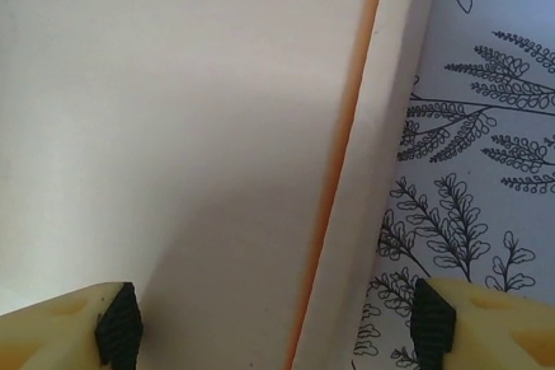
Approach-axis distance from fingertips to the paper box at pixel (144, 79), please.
0.034 meters
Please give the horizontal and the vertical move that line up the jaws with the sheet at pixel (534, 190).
0.058 meters to the right, then 0.010 meters up
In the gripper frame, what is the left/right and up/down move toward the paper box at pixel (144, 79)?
0.029 meters to the left, then 0.032 meters up
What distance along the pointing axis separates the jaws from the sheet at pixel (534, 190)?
0.022 meters
